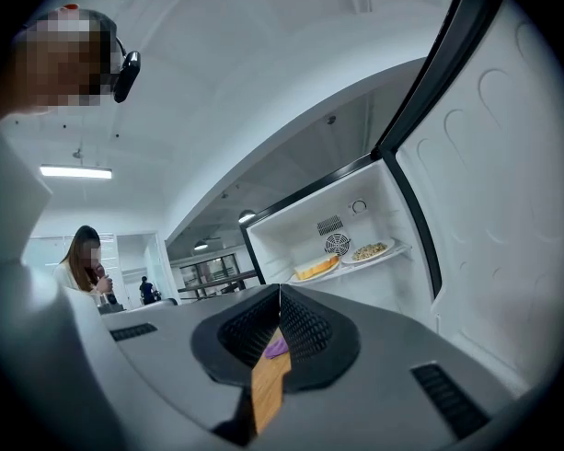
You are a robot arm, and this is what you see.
Checking: how far is the grains at pixel (370,250) from my camera right now? Tell me briefly. -> 0.32 m.
Camera-to-sandwich at pixel (316,267) range? Tell me briefly. -> Around 0.36 m.
Estimate how far from the lens the point at (338,113) is. Answer in a sentence. -> The point at (338,113) sits about 2.09 m away.
What's the depth to the point at (201,177)? Tell me briefly. -> 1.83 m.
How far does the point at (240,120) lie from the point of view of this shot? Tell me briefly. -> Estimated at 1.44 m.
